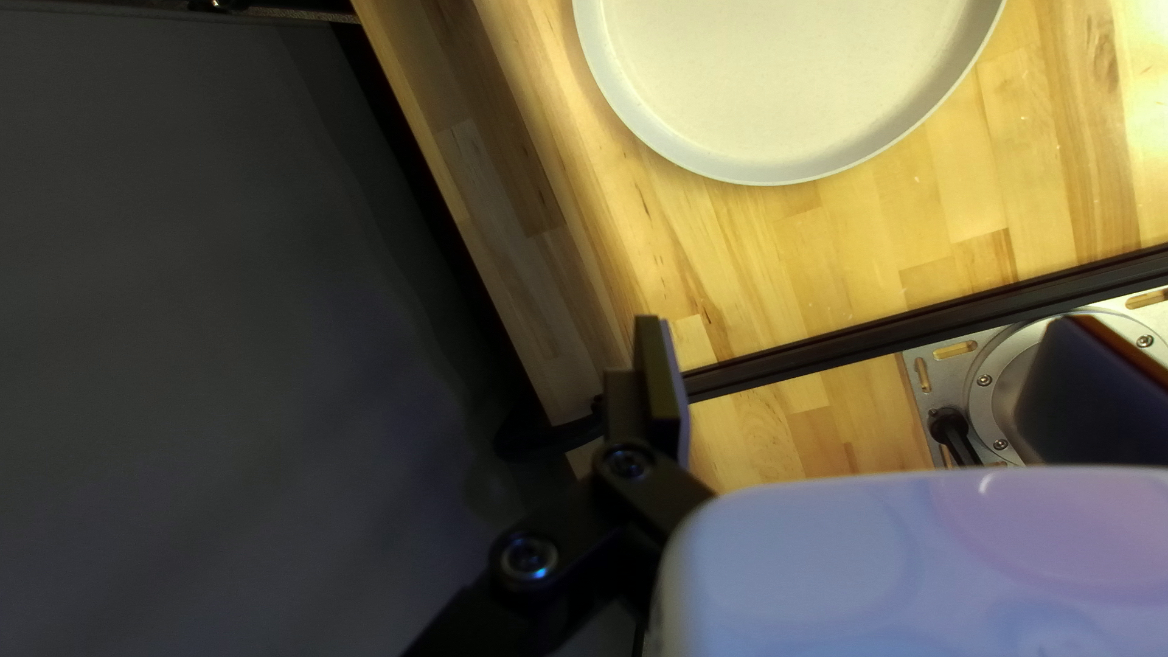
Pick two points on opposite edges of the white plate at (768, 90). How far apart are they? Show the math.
True size ≈ 21.3 cm
Edges: (603, 92), (950, 92)
Size in pixels = 950 - 603 = 347 px
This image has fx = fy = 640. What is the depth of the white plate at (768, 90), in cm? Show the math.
Depth = focal length · true size / size in pixels = 640 · 21.3 / 347 = 39.3 cm
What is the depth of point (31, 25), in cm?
35.2
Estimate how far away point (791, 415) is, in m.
0.51
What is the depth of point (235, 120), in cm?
46.9
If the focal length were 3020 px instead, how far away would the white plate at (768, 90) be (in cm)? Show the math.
Depth = focal length · true size / size in pixels = 3020 · 21.3 / 347 = 185.4 cm
